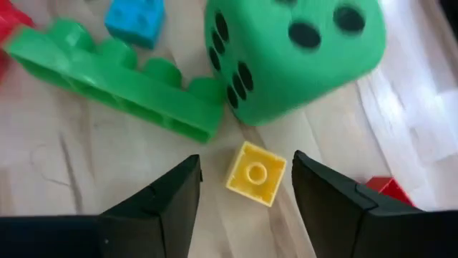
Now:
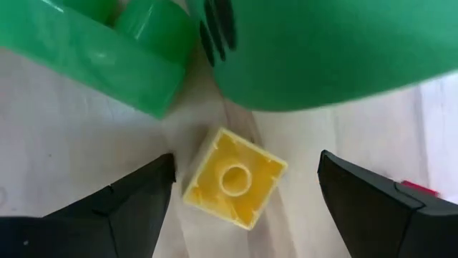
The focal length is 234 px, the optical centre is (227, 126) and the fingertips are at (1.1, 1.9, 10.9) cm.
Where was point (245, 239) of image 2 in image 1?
[269, 227]
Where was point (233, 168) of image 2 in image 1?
[255, 166]
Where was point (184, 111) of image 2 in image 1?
[219, 140]
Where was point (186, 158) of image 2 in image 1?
[222, 169]
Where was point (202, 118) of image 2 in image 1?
[230, 144]
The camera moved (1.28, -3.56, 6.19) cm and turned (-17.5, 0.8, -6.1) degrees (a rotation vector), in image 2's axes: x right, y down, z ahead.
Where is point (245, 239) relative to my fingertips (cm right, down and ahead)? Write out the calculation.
Same point in image 1: (269, 227)
Lens distortion: small
With the camera's turn undone = (269, 227) rotated by (17.5, -0.8, 6.1) degrees = (256, 153)
Parallax in y = 153 - 239 = -86 px
Pixels from centre = 153 - 126 = 27 px
Depth = (focal length * move down - pixels from centre * move ahead) / parallax = (234 * (-3.56) - 27 * 6.19) / (-86) = (-833.04 - 167.13) / (-86) = -1000.17 / (-86) = 11.6 cm
Right of the camera = (x - centre x) * depth / focal length = (245 - 227) * 11.6 / 234 = 0.9 cm
Down from the camera = (y - centre y) * depth / focal length = (239 - 126) * 11.6 / 234 = 5.6 cm
Offset = (right, down, depth) - fingertips = (0.9, 5.6, 11.6) - (1.1, 1.9, 10.9) = (-0.2, 3.7, 0.7) cm
Would the fingertips close on that exact spot? no
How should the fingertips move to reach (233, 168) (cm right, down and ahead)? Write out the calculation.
Same point in image 1: (255, 166)
Lens distortion: small
With the camera's turn undone = (255, 166) rotated by (17.5, -0.8, 6.1) degrees = (251, 97)
Parallax in y = 97 - 168 = -71 px
Pixels from centre = 97 - 126 = -29 px
Depth = (focal length * move down - pixels from centre * move ahead) / parallax = (234 * (-3.56) - (-29) * 6.19) / (-71) = (-833.04 - (-179.51)) / (-71) = -653.53 / (-71) = 9.2 cm
Right of the camera = (x - centre x) * depth / focal length = (233 - 227) * 9.2 / 234 = 0.2 cm
Down from the camera = (y - centre y) * depth / focal length = (168 - 126) * 9.2 / 234 = 1.7 cm
Offset = (right, down, depth) - fingertips = (0.2, 1.7, 9.2) - (1.1, 1.9, 10.9) = (-0.9, -0.2, -1.7) cm
Would the fingertips close on that exact spot? yes
